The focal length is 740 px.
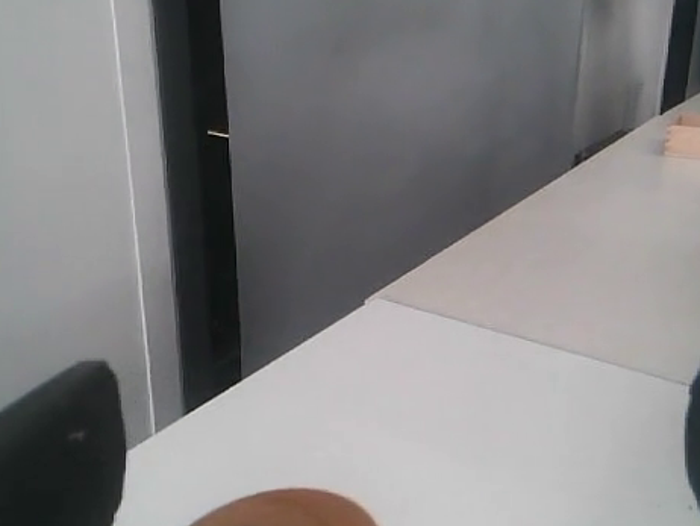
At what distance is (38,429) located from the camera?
98mm

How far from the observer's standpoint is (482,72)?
147.4 cm

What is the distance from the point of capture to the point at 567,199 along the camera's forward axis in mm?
1112

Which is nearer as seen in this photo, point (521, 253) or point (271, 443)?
point (271, 443)

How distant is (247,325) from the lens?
1113 millimetres

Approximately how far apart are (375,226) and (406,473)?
80.1cm

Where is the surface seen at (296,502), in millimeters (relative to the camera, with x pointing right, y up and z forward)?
(-9, -42, 137)

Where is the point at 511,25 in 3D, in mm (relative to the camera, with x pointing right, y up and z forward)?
(340, 502, 1532)

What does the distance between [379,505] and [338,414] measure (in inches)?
4.24

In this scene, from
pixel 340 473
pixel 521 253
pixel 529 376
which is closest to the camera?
pixel 340 473

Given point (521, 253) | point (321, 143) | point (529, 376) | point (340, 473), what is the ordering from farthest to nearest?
point (321, 143) > point (521, 253) > point (529, 376) > point (340, 473)

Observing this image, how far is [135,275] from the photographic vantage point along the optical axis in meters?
1.00

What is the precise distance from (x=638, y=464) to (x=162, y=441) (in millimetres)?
334

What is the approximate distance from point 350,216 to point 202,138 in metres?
0.31

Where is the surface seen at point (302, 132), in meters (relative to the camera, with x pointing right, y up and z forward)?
(-0.071, 0.193, 1.098)

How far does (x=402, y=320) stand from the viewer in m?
0.73

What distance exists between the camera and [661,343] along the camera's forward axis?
67.6 centimetres

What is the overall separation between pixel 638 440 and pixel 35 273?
67.4 cm

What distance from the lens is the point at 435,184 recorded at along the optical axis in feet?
4.67

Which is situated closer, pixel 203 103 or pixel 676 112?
pixel 203 103

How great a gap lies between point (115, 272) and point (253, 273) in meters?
0.20

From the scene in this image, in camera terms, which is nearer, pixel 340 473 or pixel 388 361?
pixel 340 473

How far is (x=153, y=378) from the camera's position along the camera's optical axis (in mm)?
1064
